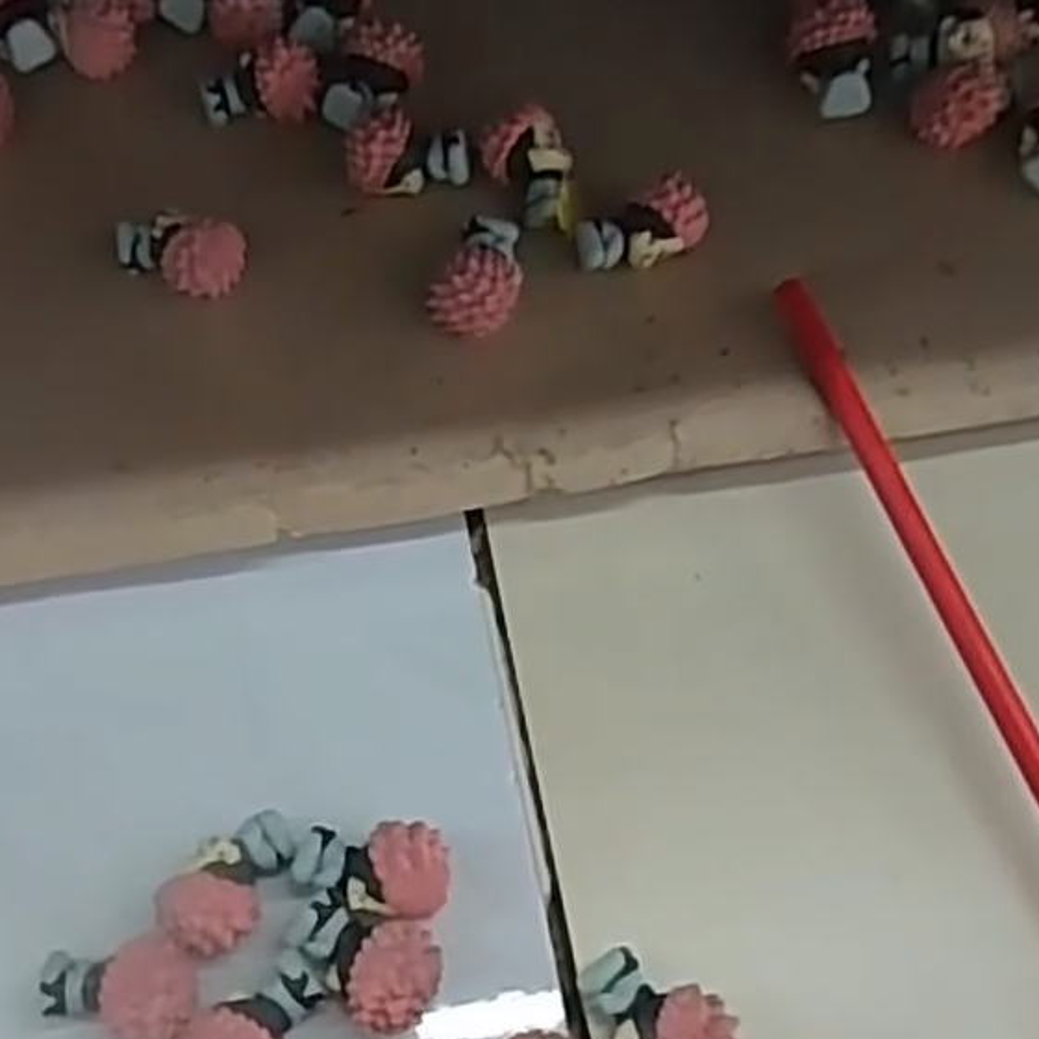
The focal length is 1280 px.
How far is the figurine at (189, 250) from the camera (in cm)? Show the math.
Opposite edges: (115, 246), (245, 262)
Real size: about 3.0 cm
Size in the image = sqrt((245 - 115)^2 + (262 - 246)^2) = 131 px
Depth = focal length * real size / size in the image = 1280 * 3.0 / 131 = 29.3 cm
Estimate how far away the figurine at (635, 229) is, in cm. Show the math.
Opposite edges: (579, 266), (705, 199)
Real size: about 3.2 cm
Size in the image = sqrt((705 - 579)^2 + (266 - 199)^2) = 143 px
Depth = focal length * real size / size in the image = 1280 * 3.2 / 143 = 28.6 cm
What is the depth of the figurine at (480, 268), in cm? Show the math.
Opposite edges: (515, 223), (450, 333)
Real size: about 2.9 cm
Size in the image = sqrt((515 - 450)^2 + (333 - 223)^2) = 128 px
Depth = focal length * real size / size in the image = 1280 * 2.9 / 128 = 29.0 cm
